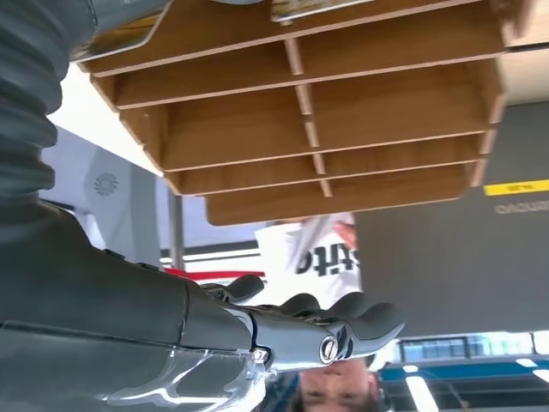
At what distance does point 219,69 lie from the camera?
0.625ft

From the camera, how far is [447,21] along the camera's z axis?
16.9 centimetres

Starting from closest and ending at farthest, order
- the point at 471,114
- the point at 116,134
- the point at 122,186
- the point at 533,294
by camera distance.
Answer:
the point at 471,114 < the point at 533,294 < the point at 116,134 < the point at 122,186

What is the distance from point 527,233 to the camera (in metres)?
0.349

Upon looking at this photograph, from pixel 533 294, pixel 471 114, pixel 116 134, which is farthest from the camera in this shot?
pixel 116 134

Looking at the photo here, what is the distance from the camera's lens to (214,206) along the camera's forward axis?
0.281 meters

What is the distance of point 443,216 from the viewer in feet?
1.234

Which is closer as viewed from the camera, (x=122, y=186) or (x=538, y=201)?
(x=538, y=201)

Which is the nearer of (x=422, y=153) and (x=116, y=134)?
(x=422, y=153)

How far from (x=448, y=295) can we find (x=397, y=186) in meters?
0.157

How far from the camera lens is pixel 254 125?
0.231 meters

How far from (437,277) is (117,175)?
136.1 centimetres

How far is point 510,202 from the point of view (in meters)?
0.366

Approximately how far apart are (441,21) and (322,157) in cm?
9.8

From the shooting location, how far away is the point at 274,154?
22.2 cm

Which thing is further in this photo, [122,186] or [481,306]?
[122,186]

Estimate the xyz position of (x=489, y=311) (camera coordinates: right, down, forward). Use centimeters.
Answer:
(20.1, 9.9, 32.8)

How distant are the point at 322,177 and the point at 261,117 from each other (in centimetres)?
5.4

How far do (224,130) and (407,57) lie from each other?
0.382 feet

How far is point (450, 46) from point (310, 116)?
0.255 ft

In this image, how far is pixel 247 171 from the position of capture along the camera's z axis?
0.253 metres

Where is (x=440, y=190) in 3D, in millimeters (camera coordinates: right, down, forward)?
(115, -10, 246)

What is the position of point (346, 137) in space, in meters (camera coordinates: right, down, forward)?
(0.042, -0.039, 0.211)
